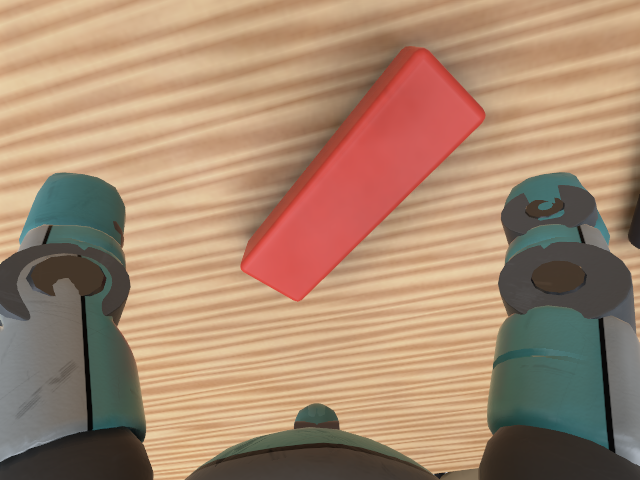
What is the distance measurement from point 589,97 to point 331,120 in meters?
0.149

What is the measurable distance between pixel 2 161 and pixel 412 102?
249 millimetres

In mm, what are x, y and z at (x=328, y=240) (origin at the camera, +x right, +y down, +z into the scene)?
(5, 0, 196)

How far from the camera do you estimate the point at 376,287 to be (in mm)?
262

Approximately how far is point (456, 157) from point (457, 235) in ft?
0.195

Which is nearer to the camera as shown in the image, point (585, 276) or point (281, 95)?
point (585, 276)

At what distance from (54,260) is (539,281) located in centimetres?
10.2

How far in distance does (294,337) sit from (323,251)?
12.5 centimetres

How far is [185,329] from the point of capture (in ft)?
0.937

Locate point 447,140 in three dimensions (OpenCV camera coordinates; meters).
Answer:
(0.065, -0.050, 0.165)

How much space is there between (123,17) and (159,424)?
1.271 feet

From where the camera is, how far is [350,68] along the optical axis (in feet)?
0.585

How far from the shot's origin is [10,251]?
0.788ft

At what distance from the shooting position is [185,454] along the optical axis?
15.88 inches

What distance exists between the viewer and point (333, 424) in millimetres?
151

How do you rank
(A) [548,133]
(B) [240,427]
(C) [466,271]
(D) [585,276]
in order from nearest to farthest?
(D) [585,276] → (A) [548,133] → (C) [466,271] → (B) [240,427]

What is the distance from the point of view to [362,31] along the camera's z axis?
0.555 ft

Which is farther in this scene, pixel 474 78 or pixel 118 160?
pixel 118 160

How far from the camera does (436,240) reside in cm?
23.9

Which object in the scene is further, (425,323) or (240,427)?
(240,427)

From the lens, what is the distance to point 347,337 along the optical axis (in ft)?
0.962

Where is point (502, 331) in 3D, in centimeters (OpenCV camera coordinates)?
(3.9, 2.0, 7.0)

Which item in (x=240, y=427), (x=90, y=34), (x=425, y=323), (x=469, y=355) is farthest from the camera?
(x=240, y=427)
